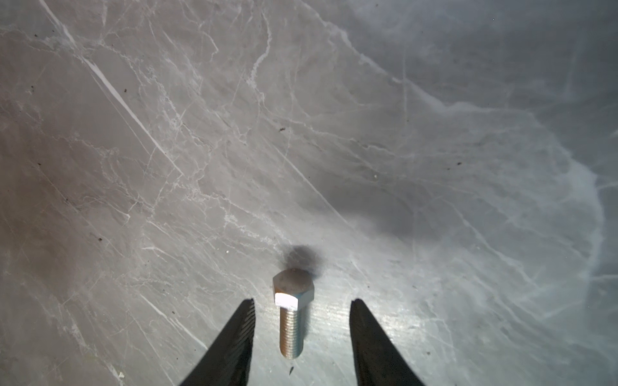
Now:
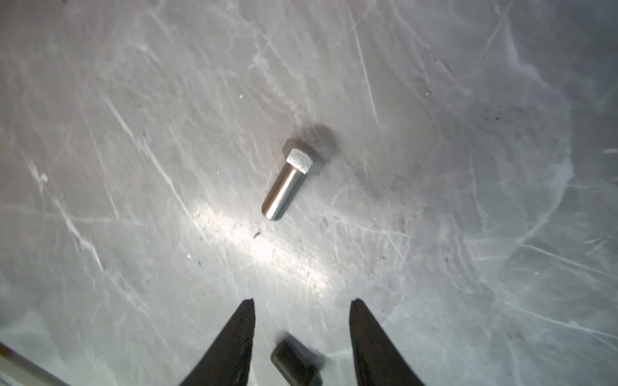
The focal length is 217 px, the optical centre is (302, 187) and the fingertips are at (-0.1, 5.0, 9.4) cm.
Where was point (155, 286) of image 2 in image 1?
out of view
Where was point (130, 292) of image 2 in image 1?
out of view
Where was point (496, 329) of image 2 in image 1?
out of view
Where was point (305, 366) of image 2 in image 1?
out of view
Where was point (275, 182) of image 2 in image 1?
[280, 326]
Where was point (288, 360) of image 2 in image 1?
out of view
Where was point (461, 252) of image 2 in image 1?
[516, 315]
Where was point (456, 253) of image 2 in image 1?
[511, 319]
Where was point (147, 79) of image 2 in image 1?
[161, 268]
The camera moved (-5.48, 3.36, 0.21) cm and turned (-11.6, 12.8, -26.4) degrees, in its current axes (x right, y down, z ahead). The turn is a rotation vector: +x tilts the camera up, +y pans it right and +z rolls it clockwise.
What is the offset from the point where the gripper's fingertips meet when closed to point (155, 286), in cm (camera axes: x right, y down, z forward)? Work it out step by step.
Same point in image 1: out of view, so can't triangulate
Estimated depth ≈ 18.4 cm
Right of the camera ≈ -12.4 cm
Down from the camera ≈ 7.9 cm
Offset = (right, down, depth) - fingertips = (-12.4, 7.9, 18.4) - (-0.1, 5.0, 9.4) = (-12.3, 2.9, 9.0) cm
Would the fingertips close on that exact spot? no
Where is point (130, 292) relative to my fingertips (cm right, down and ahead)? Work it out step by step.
Same point in image 1: out of view, so can't triangulate
Estimated depth ≈ 18.9 cm
Right of the camera ≈ -15.0 cm
Down from the camera ≈ 8.6 cm
Offset = (right, down, depth) - fingertips = (-15.0, 8.6, 18.9) - (-0.1, 5.0, 9.4) = (-14.9, 3.6, 9.5) cm
Would the fingertips close on that exact spot? no
